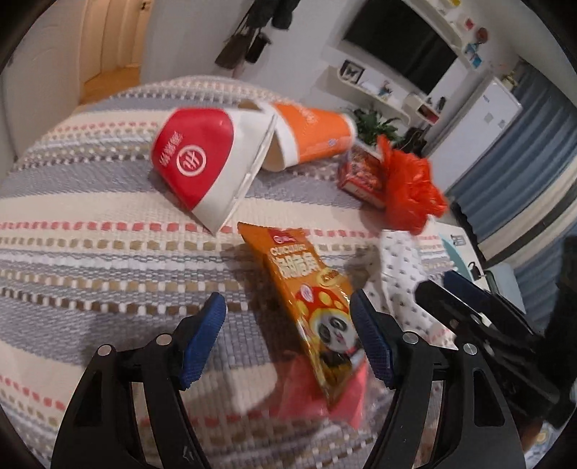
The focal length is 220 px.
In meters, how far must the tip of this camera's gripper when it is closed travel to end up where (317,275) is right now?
0.027

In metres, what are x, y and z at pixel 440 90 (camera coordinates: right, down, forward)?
(1.608, -1.571, 1.528)

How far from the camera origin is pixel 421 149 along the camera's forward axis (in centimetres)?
216.6

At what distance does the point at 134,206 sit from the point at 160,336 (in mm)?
105

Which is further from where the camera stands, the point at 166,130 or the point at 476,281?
the point at 476,281

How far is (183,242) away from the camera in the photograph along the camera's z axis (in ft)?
0.441

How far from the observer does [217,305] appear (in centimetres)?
10.1

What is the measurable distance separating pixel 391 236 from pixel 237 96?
26.4 centimetres

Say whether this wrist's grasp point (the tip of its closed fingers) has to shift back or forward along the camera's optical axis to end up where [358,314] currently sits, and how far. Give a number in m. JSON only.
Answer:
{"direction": "back", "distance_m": 0.030}

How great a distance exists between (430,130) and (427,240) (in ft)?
8.610

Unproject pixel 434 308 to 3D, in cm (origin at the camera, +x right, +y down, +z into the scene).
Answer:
(9.3, 4.5, 11.4)

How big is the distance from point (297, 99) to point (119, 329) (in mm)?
1924

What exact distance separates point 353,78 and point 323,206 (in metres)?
1.853

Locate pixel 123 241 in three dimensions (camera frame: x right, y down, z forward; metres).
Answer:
(-0.109, 0.002, 0.117)

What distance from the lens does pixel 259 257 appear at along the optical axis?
0.424 feet

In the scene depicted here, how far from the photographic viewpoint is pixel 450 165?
76.70 inches

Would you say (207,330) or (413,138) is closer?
(207,330)

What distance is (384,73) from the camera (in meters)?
1.403

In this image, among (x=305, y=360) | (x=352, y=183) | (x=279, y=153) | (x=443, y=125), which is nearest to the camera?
(x=305, y=360)

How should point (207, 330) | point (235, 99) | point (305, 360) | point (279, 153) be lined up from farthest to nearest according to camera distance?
point (235, 99) → point (279, 153) → point (305, 360) → point (207, 330)

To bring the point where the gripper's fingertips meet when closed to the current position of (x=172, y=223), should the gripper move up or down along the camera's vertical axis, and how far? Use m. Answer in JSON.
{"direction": "up", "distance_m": 0.045}

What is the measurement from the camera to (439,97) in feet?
5.307

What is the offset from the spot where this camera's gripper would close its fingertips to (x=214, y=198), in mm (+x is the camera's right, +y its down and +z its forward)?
(-49, -61, 10)

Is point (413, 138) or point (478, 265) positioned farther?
point (413, 138)

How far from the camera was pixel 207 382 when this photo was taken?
9.9cm

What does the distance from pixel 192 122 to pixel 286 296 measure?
12.8 centimetres

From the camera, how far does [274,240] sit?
0.142 metres
